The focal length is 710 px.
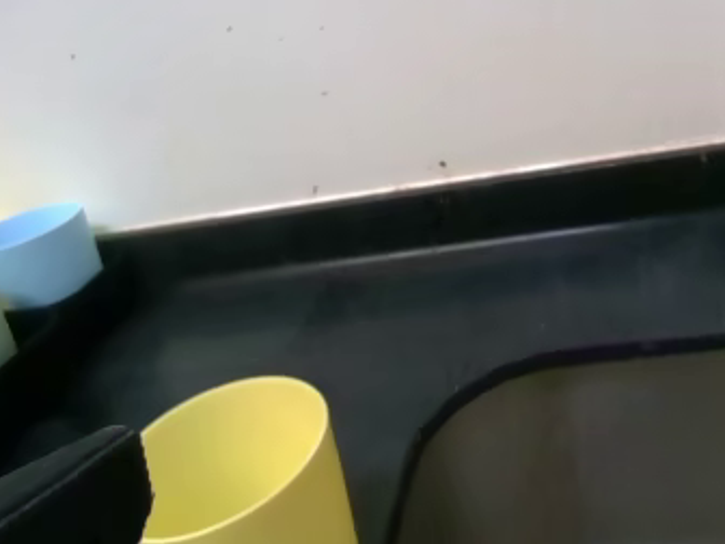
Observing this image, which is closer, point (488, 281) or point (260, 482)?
point (260, 482)

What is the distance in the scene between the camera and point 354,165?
0.53 metres

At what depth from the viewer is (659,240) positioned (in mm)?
446

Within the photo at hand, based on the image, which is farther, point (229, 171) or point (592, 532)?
point (229, 171)

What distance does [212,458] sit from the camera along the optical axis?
291mm

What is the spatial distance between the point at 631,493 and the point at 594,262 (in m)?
0.14

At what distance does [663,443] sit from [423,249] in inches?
8.61

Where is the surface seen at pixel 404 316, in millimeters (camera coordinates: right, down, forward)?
(28, 28, 455)

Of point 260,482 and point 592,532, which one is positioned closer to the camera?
point 260,482

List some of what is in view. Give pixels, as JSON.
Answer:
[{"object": "yellow cup", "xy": [244, 486]}]

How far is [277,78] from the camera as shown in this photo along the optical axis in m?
0.51

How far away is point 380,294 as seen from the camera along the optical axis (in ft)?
1.60

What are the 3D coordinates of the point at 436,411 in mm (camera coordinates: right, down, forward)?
(39, 71, 367)

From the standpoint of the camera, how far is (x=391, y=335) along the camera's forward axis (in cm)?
43.9

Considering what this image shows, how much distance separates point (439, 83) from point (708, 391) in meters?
0.27

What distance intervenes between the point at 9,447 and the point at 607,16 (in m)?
0.45

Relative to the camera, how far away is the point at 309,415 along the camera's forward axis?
0.27 metres

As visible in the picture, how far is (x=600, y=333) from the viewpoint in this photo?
1.245ft
